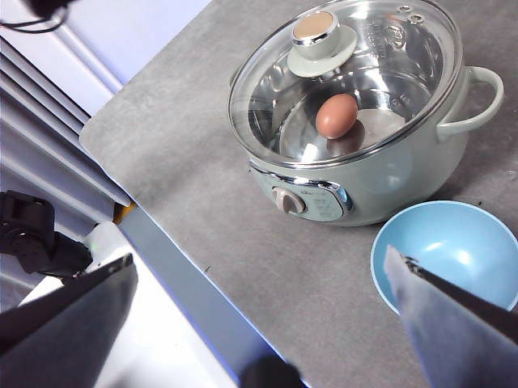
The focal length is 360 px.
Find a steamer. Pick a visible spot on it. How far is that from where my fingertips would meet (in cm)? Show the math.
Where the fingertips would meet: at (265, 263), depth ≈ 13.4 cm
Steamer: at (405, 182), depth ≈ 34.4 cm
Forward = object depth - fingertip depth = 34.4 - 13.4 = 21.0 cm
Right of the fingertips ≈ 13.1 cm
Down from the fingertips ≈ -3.6 cm
Straight-line distance = √(forward² + right² + down²) = √(21.0² + 13.1² + (-3.6)²) = 25.0 cm
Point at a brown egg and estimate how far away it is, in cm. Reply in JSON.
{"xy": [336, 115], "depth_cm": 41.5}
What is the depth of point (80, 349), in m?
0.10
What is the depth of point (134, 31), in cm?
136.8
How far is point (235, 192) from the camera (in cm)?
53.1
